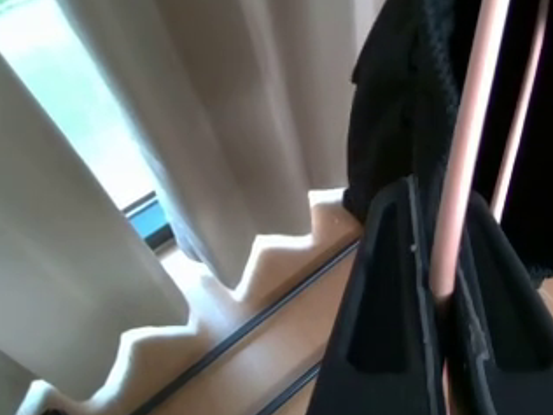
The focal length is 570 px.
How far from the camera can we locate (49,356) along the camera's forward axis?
1055 millimetres

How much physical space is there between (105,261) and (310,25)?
1.631 feet

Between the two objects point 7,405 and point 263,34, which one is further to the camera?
point 7,405

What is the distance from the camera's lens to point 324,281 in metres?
1.263

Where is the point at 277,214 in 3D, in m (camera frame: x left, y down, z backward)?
(-0.006, 0.015, -1.207)

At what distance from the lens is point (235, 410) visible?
1.147 metres

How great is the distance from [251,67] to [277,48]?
2.08 inches

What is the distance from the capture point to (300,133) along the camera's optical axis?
3.535ft

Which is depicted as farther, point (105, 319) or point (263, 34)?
point (105, 319)

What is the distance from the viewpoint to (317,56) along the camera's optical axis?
922 millimetres

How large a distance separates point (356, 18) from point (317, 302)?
613mm

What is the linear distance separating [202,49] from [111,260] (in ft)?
1.268

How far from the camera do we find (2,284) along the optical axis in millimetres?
890

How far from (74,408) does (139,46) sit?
789 mm

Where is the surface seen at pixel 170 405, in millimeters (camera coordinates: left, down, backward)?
(203, 392, -1172)

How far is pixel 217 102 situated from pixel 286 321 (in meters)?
0.530

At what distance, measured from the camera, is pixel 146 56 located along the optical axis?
2.435 ft

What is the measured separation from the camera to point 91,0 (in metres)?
0.635

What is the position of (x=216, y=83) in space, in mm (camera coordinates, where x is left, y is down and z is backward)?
(83, -179, -864)

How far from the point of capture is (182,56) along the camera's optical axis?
809mm
